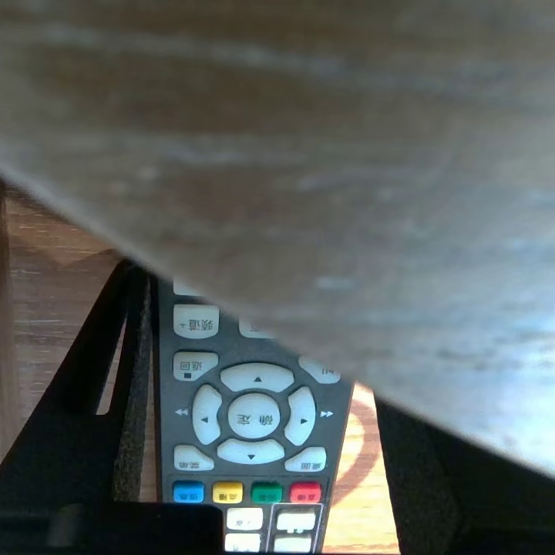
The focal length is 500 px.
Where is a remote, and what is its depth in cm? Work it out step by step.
Position in the image: (251, 432)
Edges: (156, 416), (347, 416)
Span in the image = 347 - 156 = 191 px
True span ≈ 4.9 cm
Depth = focal length · true span / span in the image = 500 · 4.9 / 191 = 12.8 cm
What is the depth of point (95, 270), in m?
0.12
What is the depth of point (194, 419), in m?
0.12
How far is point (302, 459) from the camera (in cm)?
13.2
